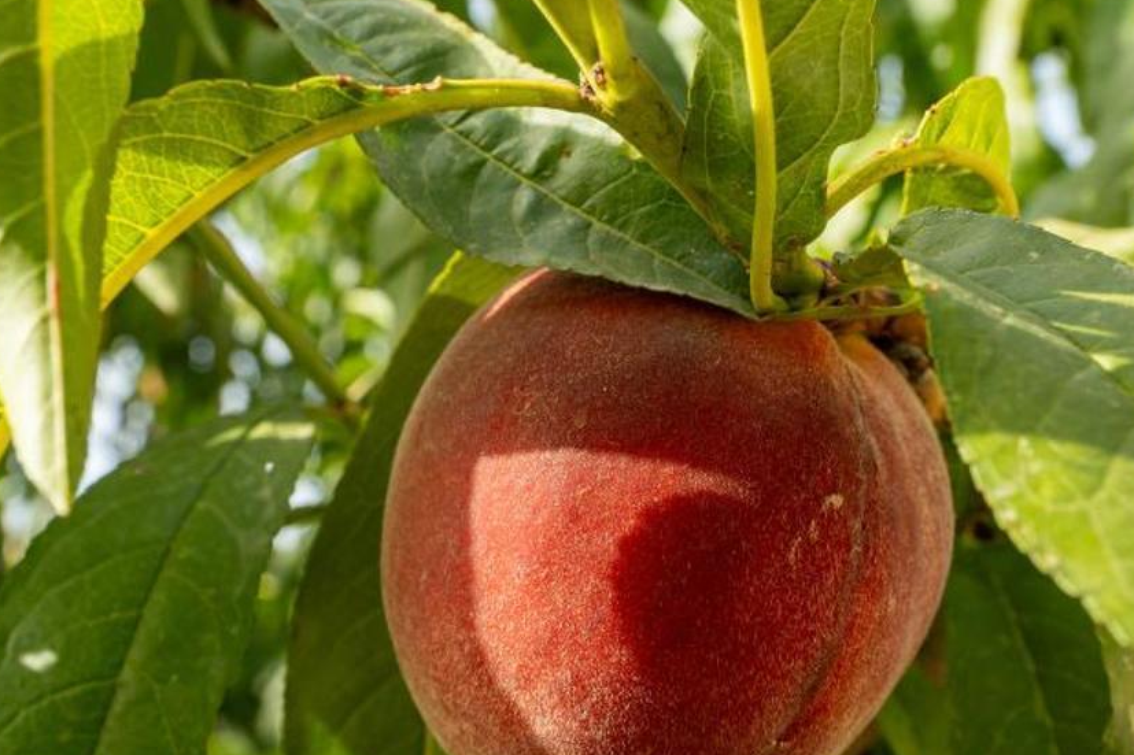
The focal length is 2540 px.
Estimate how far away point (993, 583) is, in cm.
36.0
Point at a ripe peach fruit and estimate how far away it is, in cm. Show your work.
Position in the image: (657, 557)
Endpoints: (405, 672), (931, 430)
Span in pixels = √((931 − 405)² + (672 − 430)²) = 579 px
Physical span ≈ 6.3 cm
Distance from the camera = focal length × physical span / span in pixels = 2540 × 6.3 / 579 = 27.6 cm
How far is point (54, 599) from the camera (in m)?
0.35
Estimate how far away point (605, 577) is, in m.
0.27
